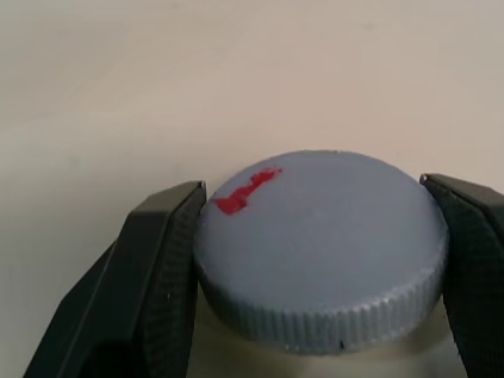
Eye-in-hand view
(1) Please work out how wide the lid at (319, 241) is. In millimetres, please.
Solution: 44 millimetres
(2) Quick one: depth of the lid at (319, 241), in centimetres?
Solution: 8.0 centimetres
